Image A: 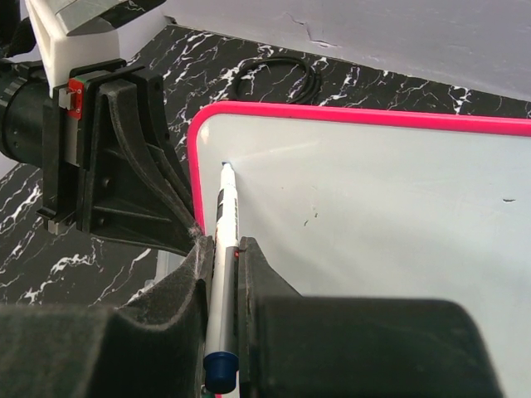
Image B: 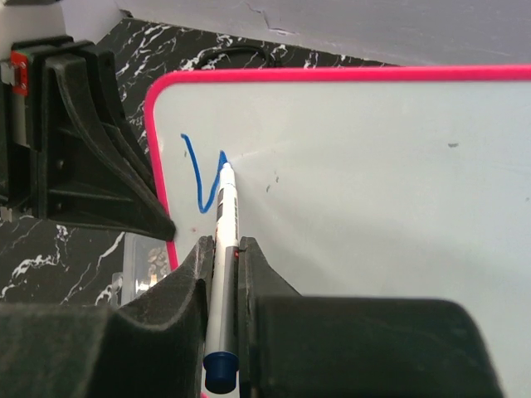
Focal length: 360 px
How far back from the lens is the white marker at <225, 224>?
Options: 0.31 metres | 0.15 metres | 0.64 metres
0.15 metres
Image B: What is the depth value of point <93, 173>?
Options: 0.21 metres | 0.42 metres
0.21 metres
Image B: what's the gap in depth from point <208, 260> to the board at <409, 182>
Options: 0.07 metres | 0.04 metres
0.07 metres
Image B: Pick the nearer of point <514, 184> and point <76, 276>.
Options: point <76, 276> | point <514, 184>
point <514, 184>
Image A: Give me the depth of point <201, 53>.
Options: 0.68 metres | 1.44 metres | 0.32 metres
0.68 metres
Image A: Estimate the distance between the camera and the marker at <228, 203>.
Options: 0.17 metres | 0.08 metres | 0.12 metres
0.17 metres
